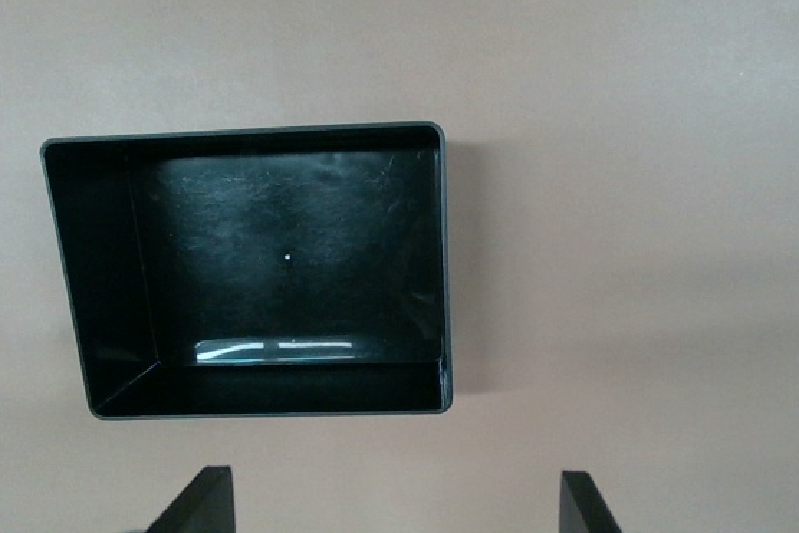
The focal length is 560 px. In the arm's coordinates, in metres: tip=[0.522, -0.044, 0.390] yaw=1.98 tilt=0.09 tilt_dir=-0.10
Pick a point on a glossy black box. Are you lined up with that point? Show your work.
Glossy black box: pixel (262, 265)
Spot straight below the gripper: (440, 271)
Gap right in the picture ≈ -0.167 m
Gap up in the picture ≈ 0.007 m
Picture right, in the arm's axes = (cos(yaw), sin(yaw)) = (cos(1.98), sin(1.98)) = (-0.398, 0.917)
Picture up, in the arm's axes = (-sin(yaw), cos(yaw)) = (-0.917, -0.398)
Move = gap right * picture right + gap up * picture up = -0.167 * (-0.398, 0.917) + 0.007 * (-0.917, -0.398) = (0.060, -0.156) m
Target = tip + move = (0.522, -0.044) + (0.060, -0.156) = (0.582, -0.200) m
Distance to move = sqrt(0.060^2 + (-0.156)^2) = 0.167 m
Lined up (within 0.02 m)? 0.167 >= 0.02, so no
